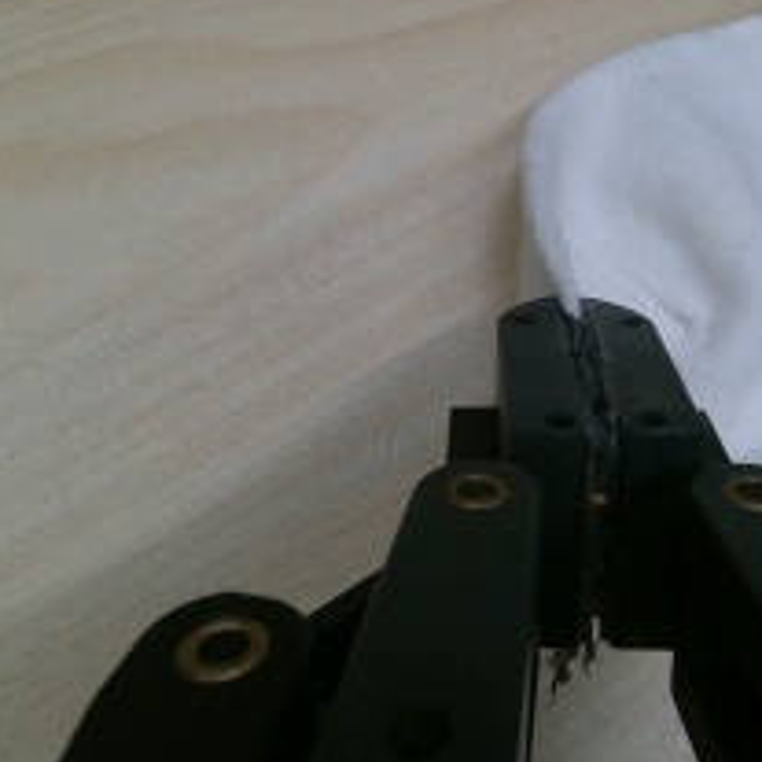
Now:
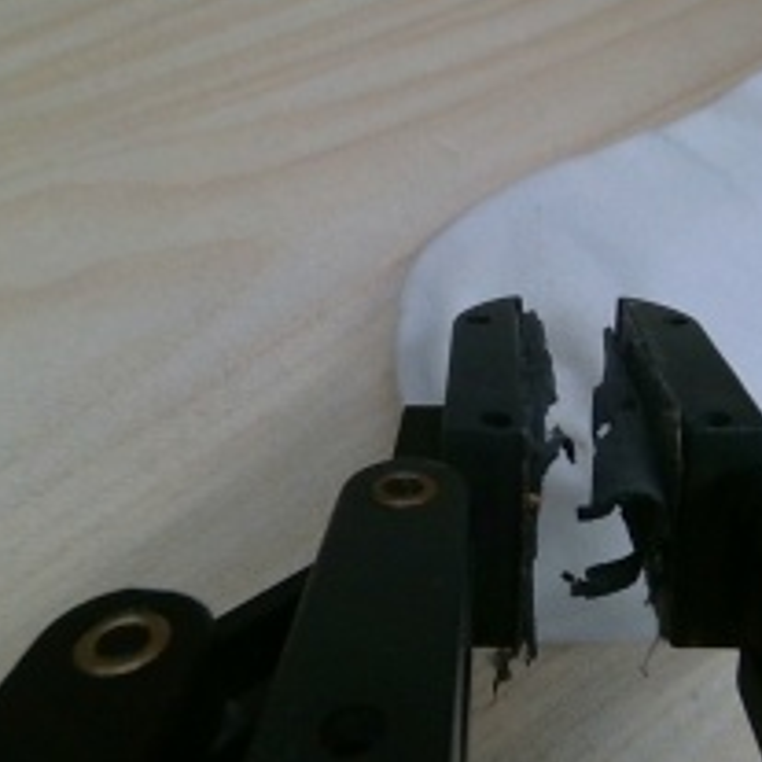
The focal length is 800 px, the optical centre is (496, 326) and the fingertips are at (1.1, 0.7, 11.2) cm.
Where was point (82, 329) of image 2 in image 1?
[173, 187]
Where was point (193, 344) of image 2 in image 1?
[289, 209]
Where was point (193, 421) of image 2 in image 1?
[289, 287]
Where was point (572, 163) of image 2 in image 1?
[685, 38]
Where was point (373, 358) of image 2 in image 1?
[477, 236]
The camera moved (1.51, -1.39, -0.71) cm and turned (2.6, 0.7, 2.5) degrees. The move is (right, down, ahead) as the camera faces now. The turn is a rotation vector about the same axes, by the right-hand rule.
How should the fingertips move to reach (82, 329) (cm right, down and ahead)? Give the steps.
Same point in image 1: (173, 187)
Lens distortion: small
Without the rotation = (173, 187) rotated by (-2.6, -0.7, -2.5) degrees = (159, 238)
Shift in y = 238 - 329 = -91 px
Pixels from centre = 238 - 326 = -88 px
Depth = (focal length * move down - pixels from centre * move ahead) / shift = (800 * (-1.39) - (-88) * (-0.71)) / (-91) = (-1112 - 62.48) / (-91) = -1174.48 / (-91) = 12.9 cm
Right of the camera = (x - centre x) * depth / focal length = (82 - 496) * 12.9 / 800 = -6.7 cm
Down from the camera = (y - centre y) * depth / focal length = (329 - 326) * 12.9 / 800 = 0.0 cm
From the fingertips = (right, down, depth) - fingertips = (-6.7, 0.0, 12.9) - (1.1, 0.7, 11.2) = (-7.8, -0.7, 1.7) cm
Between the fingers? no
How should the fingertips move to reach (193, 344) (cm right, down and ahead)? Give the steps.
Same point in image 1: (289, 209)
Lens distortion: small
Without the rotation = (289, 209) rotated by (-2.6, -0.7, -2.5) degrees = (276, 255)
Shift in y = 255 - 344 = -89 px
Pixels from centre = 255 - 326 = -71 px
Depth = (focal length * move down - pixels from centre * move ahead) / shift = (800 * (-1.39) - (-71) * (-0.71)) / (-89) = (-1112 - 50.41) / (-89) = -1162.41 / (-89) = 13.1 cm
Right of the camera = (x - centre x) * depth / focal length = (193 - 496) * 13.1 / 800 = -5.0 cm
Down from the camera = (y - centre y) * depth / focal length = (344 - 326) * 13.1 / 800 = 0.3 cm
From the fingertips = (right, down, depth) - fingertips = (-5.0, 0.3, 13.1) - (1.1, 0.7, 11.2) = (-6.1, -0.4, 1.9) cm
Between the fingers? no
